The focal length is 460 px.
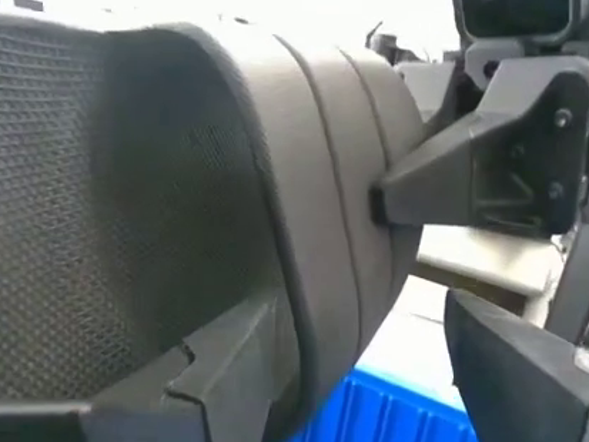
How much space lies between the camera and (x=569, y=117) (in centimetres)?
14.8

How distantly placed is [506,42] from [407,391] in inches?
10.94

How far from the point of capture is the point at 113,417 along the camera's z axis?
0.123 ft

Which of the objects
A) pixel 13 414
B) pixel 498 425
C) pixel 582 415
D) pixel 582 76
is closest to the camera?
pixel 13 414

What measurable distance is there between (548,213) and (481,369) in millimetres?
94

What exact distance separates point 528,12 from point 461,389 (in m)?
0.147

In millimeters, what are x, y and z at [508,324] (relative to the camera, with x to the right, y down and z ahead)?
(39, 19, 82)

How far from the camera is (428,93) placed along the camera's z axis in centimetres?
18.3

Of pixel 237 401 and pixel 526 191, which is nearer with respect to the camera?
pixel 237 401

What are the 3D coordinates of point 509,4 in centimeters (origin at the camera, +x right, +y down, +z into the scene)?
(8.2, -8.2, 17.1)

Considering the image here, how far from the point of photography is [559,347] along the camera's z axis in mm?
72

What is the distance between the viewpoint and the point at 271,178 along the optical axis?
0.100 m

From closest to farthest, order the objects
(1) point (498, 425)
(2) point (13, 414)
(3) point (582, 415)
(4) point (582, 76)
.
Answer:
(2) point (13, 414), (3) point (582, 415), (1) point (498, 425), (4) point (582, 76)

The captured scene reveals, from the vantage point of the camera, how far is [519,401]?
0.071 m

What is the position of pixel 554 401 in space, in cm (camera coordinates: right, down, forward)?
(3.6, 2.5, 6.2)

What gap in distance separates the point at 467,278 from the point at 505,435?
0.826m

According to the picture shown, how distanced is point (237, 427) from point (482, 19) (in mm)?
177

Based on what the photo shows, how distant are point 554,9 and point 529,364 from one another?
151mm

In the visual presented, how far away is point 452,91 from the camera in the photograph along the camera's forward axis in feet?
0.600

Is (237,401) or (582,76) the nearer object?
(237,401)

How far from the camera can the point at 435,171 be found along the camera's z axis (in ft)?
0.441

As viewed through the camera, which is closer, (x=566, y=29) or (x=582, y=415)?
(x=582, y=415)

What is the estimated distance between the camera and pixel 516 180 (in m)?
0.156
